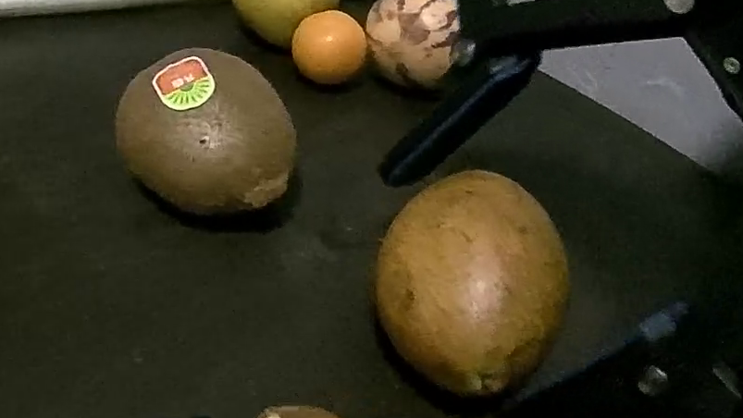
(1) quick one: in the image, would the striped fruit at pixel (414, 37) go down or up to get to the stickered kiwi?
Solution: Down
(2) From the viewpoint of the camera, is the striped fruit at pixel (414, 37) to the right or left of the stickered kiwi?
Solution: Right
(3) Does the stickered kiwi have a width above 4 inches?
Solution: Nope
